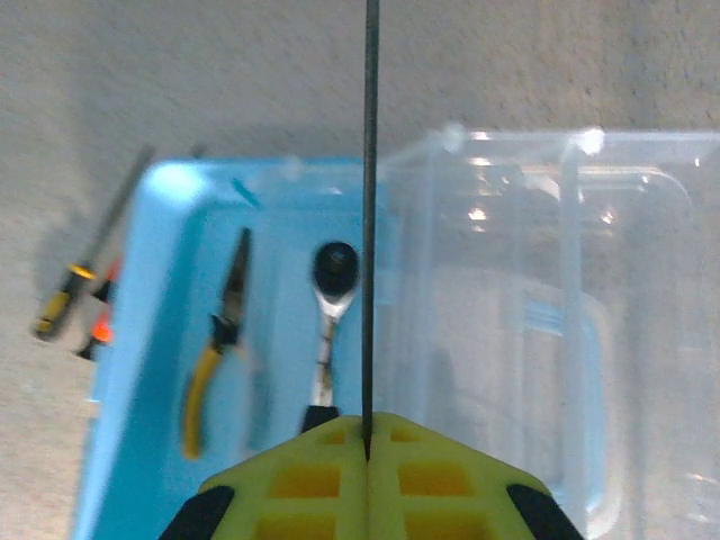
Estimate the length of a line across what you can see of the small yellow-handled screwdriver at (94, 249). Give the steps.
Real size ~ 16.7 cm
Edges: (40, 337), (155, 153)
Size in the image = sqrt((155 - 40)**2 + (337 - 153)**2) = 217 px
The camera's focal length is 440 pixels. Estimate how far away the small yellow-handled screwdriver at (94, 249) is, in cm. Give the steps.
Depth = focal length * real size / size in the image = 440 * 16.7 / 217 = 33.9 cm
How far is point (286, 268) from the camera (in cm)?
31.8
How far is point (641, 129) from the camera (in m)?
0.31
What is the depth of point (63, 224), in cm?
36.0
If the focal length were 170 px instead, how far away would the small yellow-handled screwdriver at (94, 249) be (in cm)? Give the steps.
Depth = focal length * real size / size in the image = 170 * 16.7 / 217 = 13.1 cm
